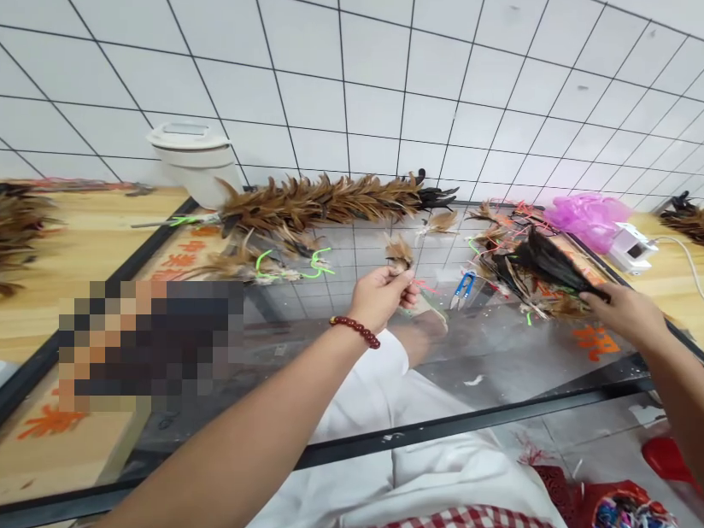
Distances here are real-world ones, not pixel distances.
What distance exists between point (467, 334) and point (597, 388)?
91.9 centimetres

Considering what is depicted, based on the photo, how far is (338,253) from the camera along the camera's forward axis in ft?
2.912

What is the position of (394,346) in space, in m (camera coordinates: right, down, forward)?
(0.072, 0.188, 0.468)

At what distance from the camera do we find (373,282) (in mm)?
344

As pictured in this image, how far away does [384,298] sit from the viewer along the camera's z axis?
12.80 inches

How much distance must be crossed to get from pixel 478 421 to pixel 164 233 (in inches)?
22.11

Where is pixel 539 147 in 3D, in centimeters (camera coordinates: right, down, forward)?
(40.8, -35.4, 51.0)

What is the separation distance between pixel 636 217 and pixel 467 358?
98.3 cm

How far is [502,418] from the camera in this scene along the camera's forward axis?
25.6cm

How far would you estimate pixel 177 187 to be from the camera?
0.655 metres

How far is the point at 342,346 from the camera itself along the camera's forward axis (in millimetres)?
292

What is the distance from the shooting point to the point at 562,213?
0.527m

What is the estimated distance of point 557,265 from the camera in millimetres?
340

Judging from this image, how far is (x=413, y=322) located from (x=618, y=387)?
0.570m

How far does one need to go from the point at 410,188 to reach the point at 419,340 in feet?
1.911

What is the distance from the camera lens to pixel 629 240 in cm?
42.6

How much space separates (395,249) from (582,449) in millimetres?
1176

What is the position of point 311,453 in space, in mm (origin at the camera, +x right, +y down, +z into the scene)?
(-31, 215, 260)
